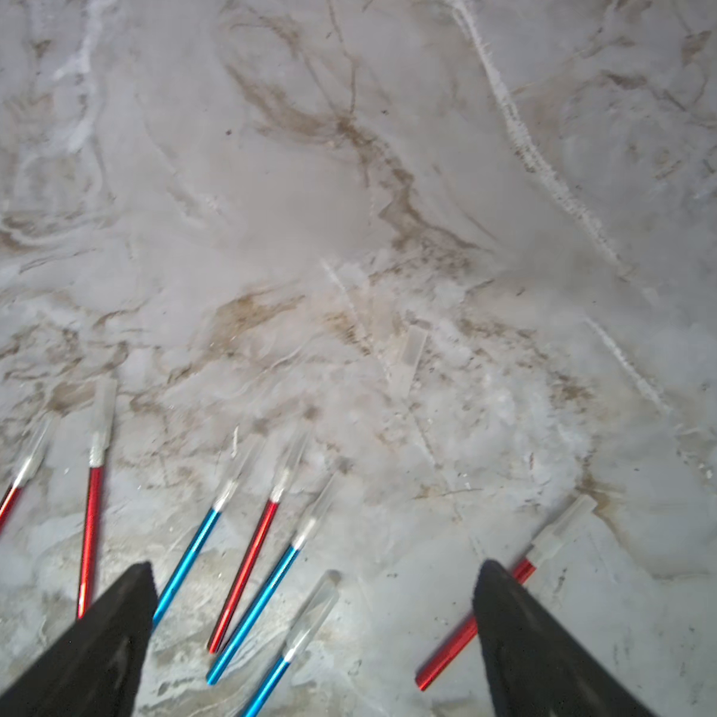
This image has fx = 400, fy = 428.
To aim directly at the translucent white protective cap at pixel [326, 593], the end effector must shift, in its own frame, down.
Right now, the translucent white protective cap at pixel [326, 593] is 16.5 centimeters from the gripper tips.
